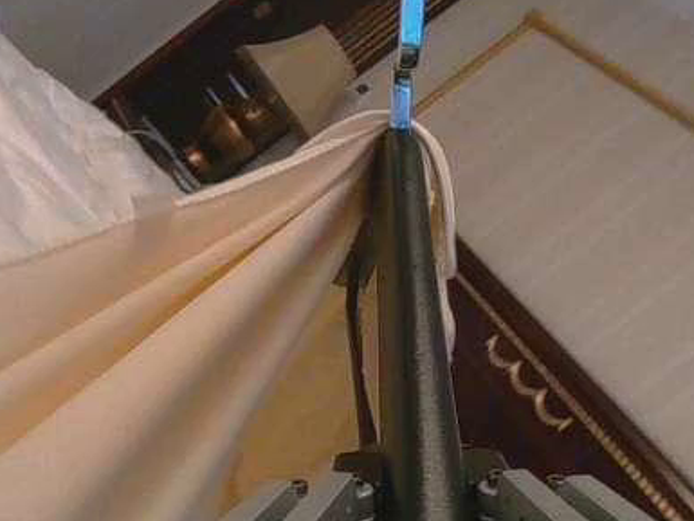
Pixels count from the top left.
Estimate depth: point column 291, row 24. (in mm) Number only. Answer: 3734
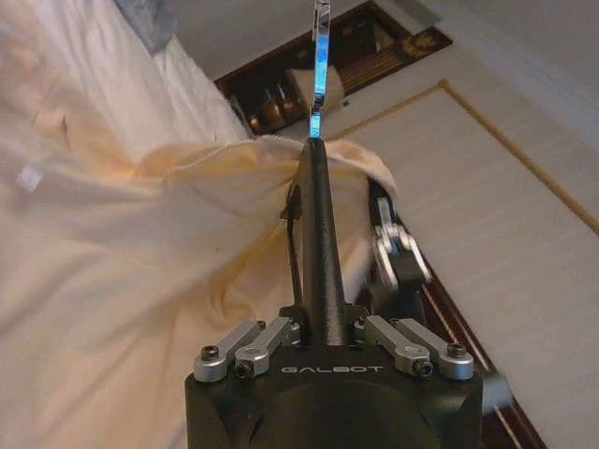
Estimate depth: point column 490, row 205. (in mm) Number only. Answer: 2003
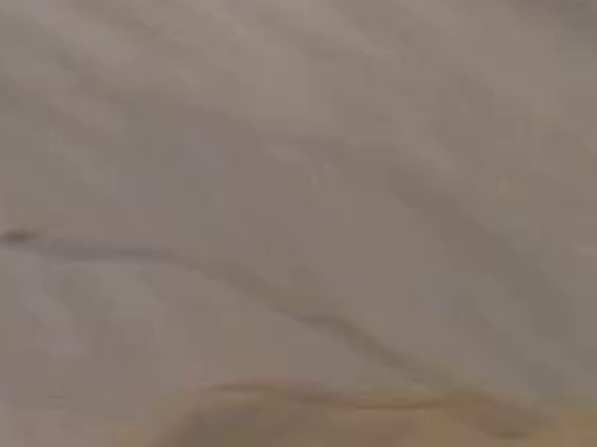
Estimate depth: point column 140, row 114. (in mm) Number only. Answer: 446
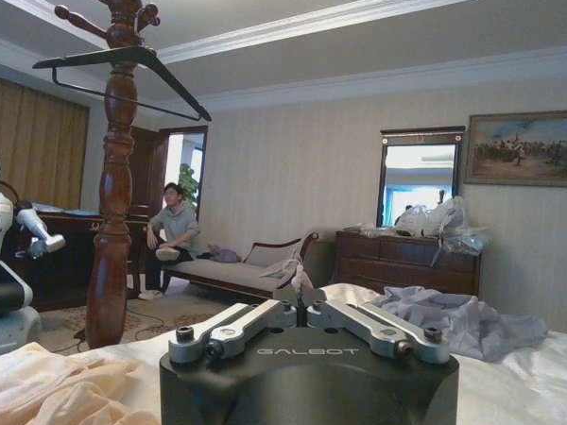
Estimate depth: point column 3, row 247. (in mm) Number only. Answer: 2464
